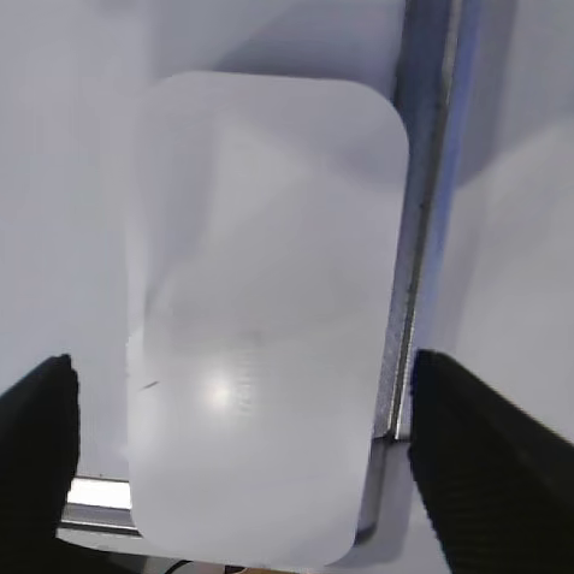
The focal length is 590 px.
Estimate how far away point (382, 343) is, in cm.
13.9
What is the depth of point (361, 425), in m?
0.146
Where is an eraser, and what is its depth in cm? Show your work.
Location: (261, 314)
Endpoints: (129, 307), (386, 332)
Size in the image = √((386 − 129)² + (332 − 307)²) = 258 px
True size ≈ 6.0 cm
Depth = focal length × true size / size in the image = 590 × 6.0 / 258 = 13.7 cm
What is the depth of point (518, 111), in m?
0.159
